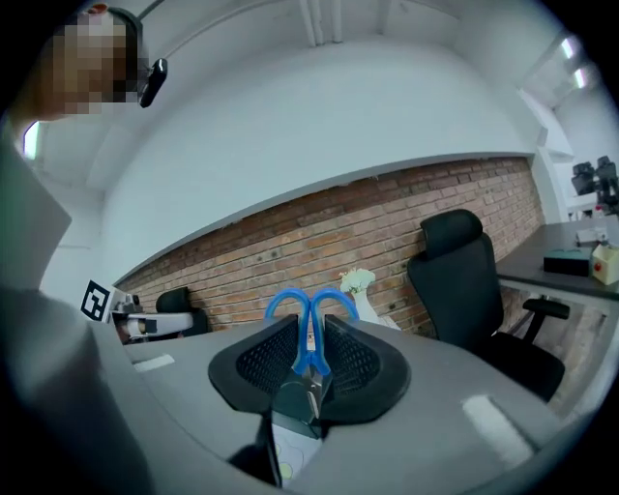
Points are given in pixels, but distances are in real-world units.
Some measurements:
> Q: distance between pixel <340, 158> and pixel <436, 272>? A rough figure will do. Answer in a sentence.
The Euclidean distance from pixel <340, 158> to pixel <436, 272> measures 629 millimeters.
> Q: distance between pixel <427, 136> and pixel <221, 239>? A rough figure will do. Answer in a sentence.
The Euclidean distance from pixel <427, 136> to pixel <221, 239> measures 1223 millimeters.
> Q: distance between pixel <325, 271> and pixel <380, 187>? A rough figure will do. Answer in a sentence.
The Euclidean distance from pixel <325, 271> to pixel <380, 187> measures 495 millimeters.
